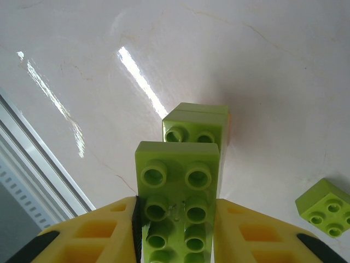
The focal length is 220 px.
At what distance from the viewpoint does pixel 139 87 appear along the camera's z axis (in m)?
0.192

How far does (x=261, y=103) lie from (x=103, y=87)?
0.142 metres

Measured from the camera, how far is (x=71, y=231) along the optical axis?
64 millimetres

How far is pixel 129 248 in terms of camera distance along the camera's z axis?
65 millimetres

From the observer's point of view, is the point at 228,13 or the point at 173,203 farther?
the point at 228,13

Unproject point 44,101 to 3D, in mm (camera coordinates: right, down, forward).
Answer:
(-141, -33, 233)

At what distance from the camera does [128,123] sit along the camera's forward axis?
8.28 inches

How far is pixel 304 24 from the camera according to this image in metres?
0.140

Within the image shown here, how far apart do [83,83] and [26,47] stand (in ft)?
0.236

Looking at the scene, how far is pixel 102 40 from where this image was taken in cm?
18.6

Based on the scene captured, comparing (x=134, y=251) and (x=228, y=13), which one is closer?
(x=134, y=251)

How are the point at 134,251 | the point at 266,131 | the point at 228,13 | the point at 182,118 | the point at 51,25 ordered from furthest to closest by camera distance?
the point at 51,25
the point at 266,131
the point at 228,13
the point at 182,118
the point at 134,251

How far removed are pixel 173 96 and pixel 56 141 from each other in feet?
0.515

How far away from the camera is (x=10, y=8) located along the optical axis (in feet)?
0.665

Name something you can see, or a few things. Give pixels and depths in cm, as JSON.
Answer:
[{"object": "table", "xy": [136, 76], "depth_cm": 19.0}, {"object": "green lego", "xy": [176, 181], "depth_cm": 8.2}]

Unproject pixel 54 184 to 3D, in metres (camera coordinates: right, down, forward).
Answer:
(-0.158, 0.070, 0.283)

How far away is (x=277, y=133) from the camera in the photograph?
0.171 meters

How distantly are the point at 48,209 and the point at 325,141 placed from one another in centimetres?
34.7
